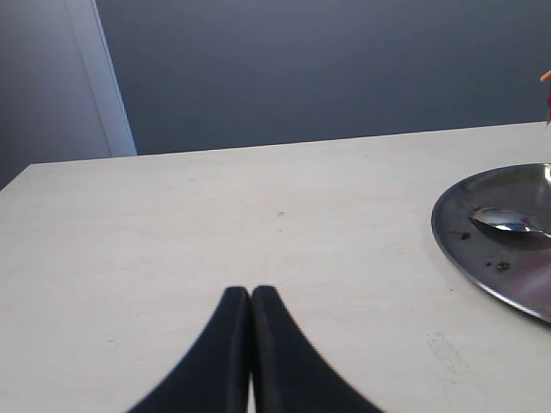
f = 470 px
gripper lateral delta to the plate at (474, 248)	20.8 cm to the right
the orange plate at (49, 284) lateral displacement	Not in view
